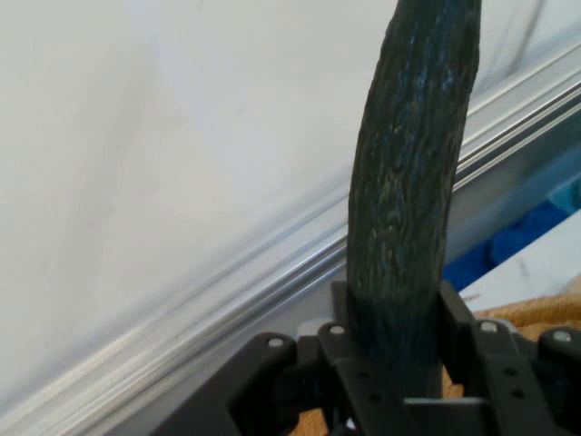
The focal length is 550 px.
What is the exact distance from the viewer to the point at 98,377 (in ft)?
1.862

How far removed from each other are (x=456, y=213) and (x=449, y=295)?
56.1 centimetres

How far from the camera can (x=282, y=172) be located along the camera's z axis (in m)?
0.575

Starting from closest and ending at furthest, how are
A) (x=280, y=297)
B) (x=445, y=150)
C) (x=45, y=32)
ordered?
(x=445, y=150), (x=45, y=32), (x=280, y=297)

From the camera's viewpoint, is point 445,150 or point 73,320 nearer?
point 445,150

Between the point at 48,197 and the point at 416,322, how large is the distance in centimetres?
38.1

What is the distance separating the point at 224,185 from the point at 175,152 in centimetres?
7.3

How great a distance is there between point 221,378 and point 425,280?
68 mm

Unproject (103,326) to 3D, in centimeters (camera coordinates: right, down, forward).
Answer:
(-19.8, 11.6, 58.4)

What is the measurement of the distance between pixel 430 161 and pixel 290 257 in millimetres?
441

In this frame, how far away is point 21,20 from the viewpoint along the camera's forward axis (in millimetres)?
362

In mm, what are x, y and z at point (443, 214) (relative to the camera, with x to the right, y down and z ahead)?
(43, -1, 156)

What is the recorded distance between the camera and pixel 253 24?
0.451 m

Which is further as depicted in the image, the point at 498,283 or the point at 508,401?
the point at 498,283

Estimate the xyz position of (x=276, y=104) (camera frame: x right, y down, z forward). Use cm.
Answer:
(-1.4, -10.6, 51.7)

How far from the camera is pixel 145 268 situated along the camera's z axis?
0.564m

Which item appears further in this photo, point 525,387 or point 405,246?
point 405,246

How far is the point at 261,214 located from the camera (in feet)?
1.957

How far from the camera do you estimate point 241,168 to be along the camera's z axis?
54.5cm

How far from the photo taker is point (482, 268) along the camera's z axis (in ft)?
2.392

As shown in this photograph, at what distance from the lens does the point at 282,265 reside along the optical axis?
0.583m

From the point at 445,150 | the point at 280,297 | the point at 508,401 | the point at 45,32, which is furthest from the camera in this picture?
the point at 280,297

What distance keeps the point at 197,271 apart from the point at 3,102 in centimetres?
26.9
